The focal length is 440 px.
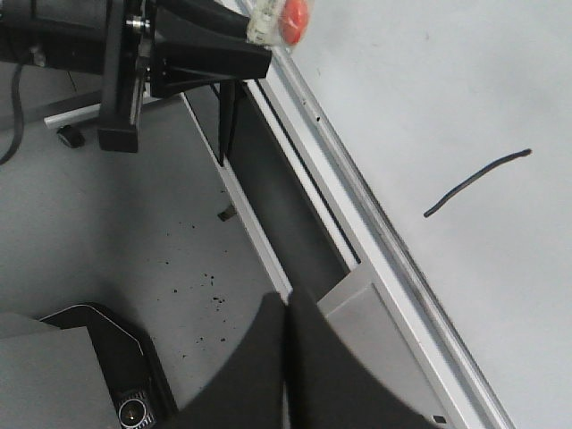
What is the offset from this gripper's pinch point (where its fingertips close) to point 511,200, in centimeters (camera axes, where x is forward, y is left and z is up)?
(10.1, -10.9, 3.4)

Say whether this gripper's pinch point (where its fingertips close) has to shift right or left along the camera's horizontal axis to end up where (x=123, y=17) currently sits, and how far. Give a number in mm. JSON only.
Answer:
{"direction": "left", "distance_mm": 85}

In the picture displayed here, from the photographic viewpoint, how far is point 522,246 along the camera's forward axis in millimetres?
222

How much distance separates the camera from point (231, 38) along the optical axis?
0.255m

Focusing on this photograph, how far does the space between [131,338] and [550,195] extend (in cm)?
93.2

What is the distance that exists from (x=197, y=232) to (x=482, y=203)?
1.032m

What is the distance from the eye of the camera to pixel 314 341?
0.085 metres

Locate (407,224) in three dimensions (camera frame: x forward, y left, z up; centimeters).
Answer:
(30.9, -8.3, -1.4)

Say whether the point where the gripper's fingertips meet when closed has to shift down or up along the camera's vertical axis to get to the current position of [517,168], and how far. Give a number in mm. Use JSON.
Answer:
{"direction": "up", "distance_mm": 49}

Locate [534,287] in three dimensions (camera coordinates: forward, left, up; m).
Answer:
(0.225, -0.125, -0.042)

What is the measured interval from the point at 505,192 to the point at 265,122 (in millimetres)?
330

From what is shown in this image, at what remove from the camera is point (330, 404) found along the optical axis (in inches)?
2.55

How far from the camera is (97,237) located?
1149 millimetres

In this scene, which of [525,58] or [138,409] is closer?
[525,58]

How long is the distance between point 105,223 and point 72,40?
40.07 inches

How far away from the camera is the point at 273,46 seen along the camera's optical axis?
0.874 feet

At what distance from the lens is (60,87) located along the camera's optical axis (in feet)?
3.676

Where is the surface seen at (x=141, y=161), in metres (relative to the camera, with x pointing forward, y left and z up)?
(1.263, 0.425, 0.127)

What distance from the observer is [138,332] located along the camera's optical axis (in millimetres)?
1037

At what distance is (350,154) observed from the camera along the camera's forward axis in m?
0.345

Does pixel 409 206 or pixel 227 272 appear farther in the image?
pixel 227 272

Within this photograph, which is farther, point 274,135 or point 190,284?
point 190,284

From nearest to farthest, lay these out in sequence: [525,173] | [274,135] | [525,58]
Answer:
[525,58]
[525,173]
[274,135]

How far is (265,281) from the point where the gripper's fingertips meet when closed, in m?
1.075

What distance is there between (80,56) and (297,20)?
0.121 meters

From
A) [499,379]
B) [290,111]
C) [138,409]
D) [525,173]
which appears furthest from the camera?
[138,409]

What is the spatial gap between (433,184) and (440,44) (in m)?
0.082
